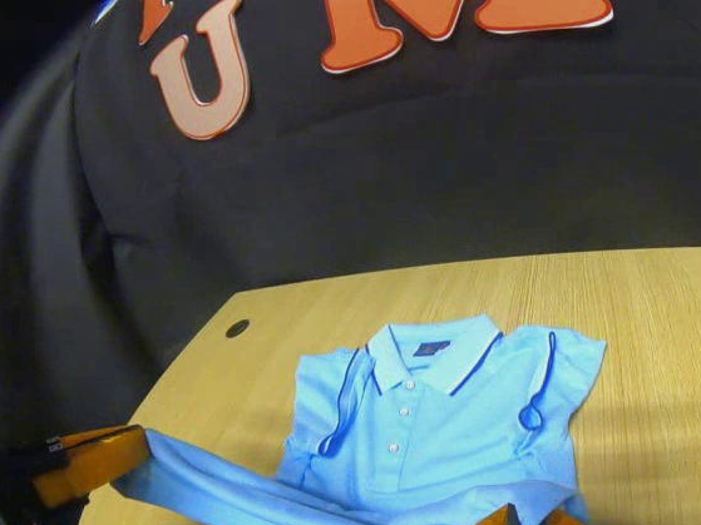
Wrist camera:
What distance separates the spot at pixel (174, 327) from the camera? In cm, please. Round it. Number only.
80

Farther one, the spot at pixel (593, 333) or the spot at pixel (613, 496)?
spot at pixel (593, 333)

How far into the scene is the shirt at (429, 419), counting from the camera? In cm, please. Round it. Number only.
34

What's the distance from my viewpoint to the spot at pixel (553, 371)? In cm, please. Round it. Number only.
32

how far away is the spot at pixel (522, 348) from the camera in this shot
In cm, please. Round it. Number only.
37

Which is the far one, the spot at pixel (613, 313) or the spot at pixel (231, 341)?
spot at pixel (231, 341)

